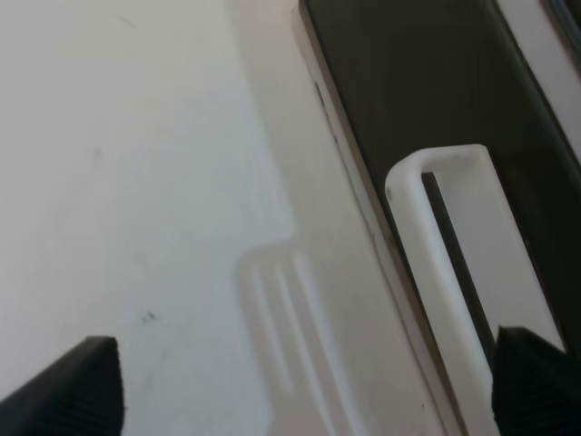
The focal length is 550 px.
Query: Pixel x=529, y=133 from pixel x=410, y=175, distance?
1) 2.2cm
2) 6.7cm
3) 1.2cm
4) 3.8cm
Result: 4
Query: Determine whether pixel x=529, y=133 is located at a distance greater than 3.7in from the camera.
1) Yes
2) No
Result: 1
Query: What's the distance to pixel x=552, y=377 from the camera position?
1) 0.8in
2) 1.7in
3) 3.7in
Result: 3
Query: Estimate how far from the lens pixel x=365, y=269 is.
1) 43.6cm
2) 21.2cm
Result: 2
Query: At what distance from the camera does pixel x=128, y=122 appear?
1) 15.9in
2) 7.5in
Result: 2
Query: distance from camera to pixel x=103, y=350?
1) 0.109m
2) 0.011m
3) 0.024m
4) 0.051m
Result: 1
